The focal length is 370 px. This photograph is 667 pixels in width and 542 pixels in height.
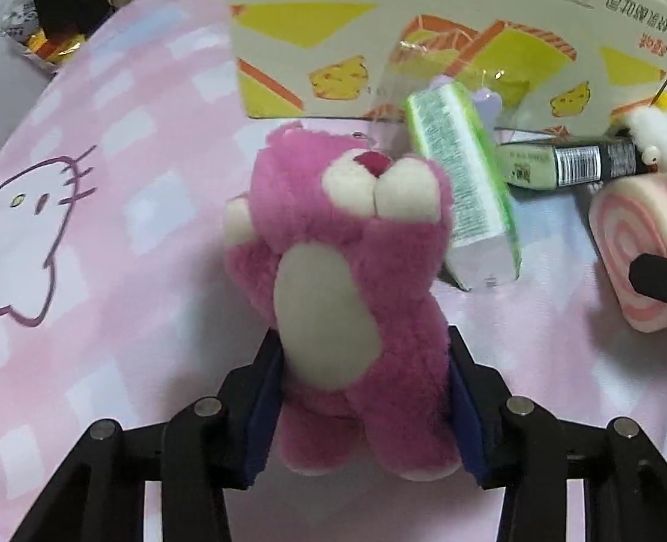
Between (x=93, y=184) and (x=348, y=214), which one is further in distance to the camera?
(x=93, y=184)

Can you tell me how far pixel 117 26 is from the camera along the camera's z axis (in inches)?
11.41

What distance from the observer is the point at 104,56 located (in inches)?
10.04

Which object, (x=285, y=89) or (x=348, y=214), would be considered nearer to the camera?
(x=348, y=214)

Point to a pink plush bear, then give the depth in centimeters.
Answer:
(351, 294), 9.7 centimeters

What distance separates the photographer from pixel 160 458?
6.9cm

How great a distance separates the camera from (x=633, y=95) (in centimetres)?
14.2

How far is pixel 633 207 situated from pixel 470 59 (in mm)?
104

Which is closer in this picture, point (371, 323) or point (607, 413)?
point (371, 323)

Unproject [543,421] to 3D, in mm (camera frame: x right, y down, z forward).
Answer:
(46, 35, 69)

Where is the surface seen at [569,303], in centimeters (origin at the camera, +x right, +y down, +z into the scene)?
(10.9, 1.7, 14.8)

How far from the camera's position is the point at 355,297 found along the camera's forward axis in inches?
3.82

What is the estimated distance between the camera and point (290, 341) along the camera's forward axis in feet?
0.345

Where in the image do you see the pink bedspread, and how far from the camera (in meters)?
[99,210], 0.170 meters

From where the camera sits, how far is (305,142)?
10.7 cm

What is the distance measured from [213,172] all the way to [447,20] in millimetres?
131

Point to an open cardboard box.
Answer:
(429, 30)

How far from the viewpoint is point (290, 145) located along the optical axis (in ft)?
0.353

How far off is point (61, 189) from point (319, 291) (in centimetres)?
19.2

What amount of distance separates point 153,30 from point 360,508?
378 millimetres
